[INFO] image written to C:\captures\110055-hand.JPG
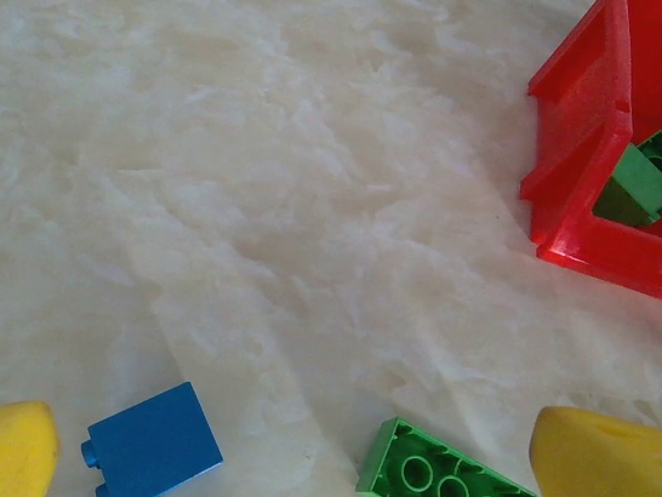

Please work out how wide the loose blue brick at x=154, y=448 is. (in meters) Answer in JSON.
{"answer_m": 0.038}
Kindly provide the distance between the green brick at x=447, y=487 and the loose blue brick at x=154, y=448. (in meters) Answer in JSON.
{"answer_m": 0.116}
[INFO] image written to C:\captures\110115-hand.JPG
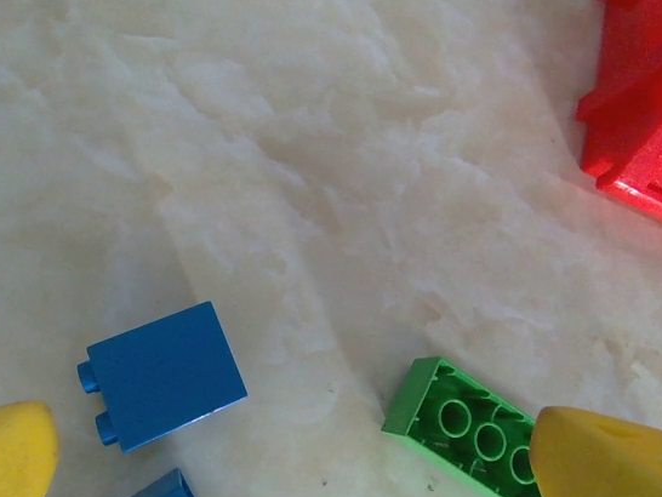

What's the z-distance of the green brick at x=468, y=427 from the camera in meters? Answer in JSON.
{"answer_m": 0.168}
